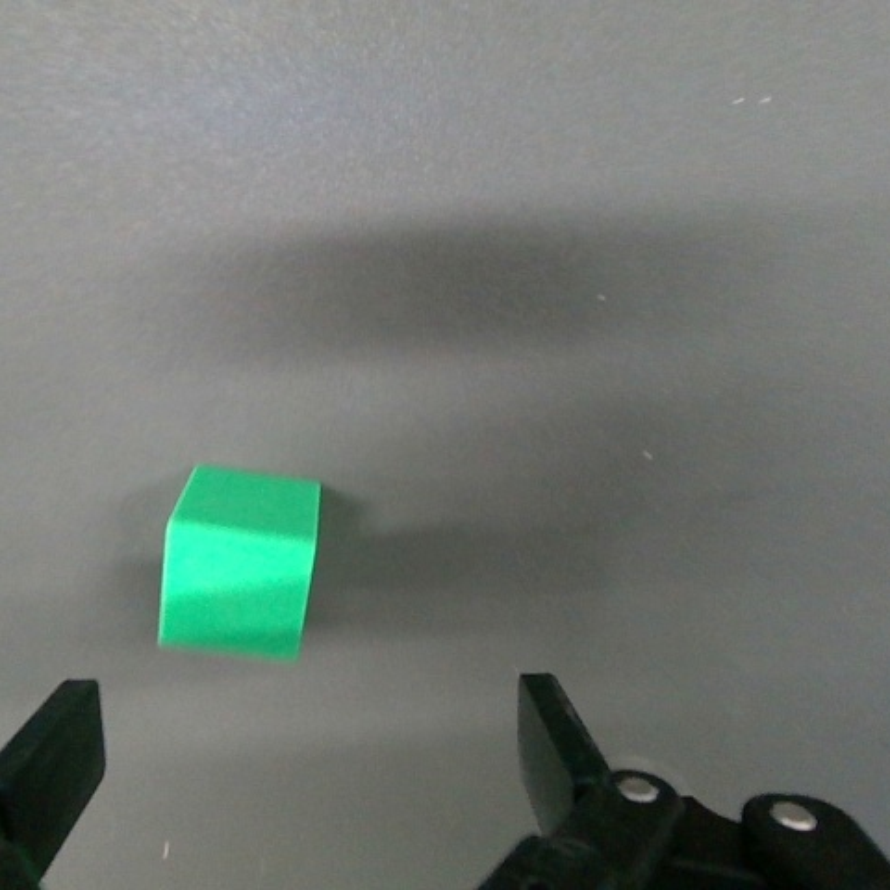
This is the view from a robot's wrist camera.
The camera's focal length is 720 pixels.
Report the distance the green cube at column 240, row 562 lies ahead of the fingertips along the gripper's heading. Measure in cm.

Roughly 0.7 cm.

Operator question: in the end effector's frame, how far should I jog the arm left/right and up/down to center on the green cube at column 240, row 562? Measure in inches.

Left: 0.7 in, then up: 1.4 in.

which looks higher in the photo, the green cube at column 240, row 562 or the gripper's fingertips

The green cube at column 240, row 562.

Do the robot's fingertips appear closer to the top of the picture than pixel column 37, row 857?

Yes.

